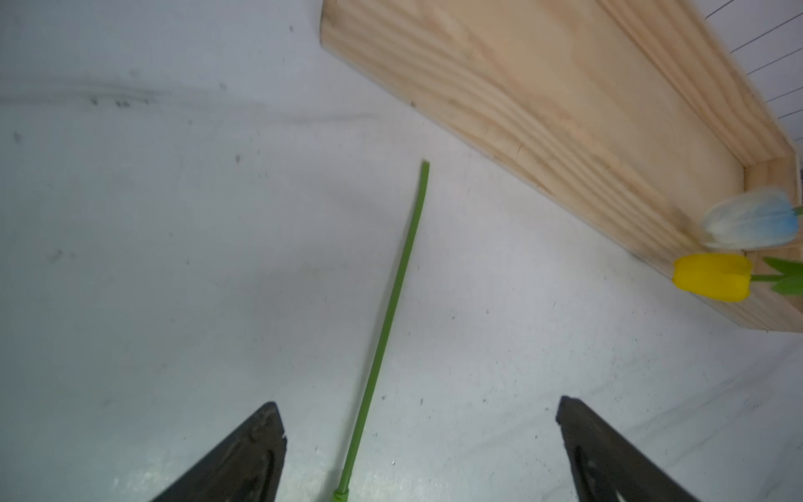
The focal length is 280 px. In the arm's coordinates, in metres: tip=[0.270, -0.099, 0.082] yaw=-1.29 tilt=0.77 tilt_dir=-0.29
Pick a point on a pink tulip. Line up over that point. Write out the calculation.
Pink tulip: pixel (390, 312)
Where the gripper would land: (355, 367)
Error right in the picture ≈ 0.019 m
Error up in the picture ≈ 0.028 m
Picture right, in the arm's axes = (cos(yaw), sin(yaw)) = (cos(-1.29), sin(-1.29)) = (0.277, -0.961)
Picture up, in the arm's axes = (-sin(yaw), cos(yaw)) = (0.961, 0.277)
Move = error right * picture right + error up * picture up = 0.019 * (0.277, -0.961) + 0.028 * (0.961, 0.277) = (0.032, -0.011) m
New position = tip + move = (0.270, -0.099) + (0.032, -0.011) = (0.302, -0.110) m
Length of the move = sqrt(0.032^2 + (-0.011)^2) = 0.034 m
Lined up before the move (within 0.02 m)? 0.034 >= 0.02, so no
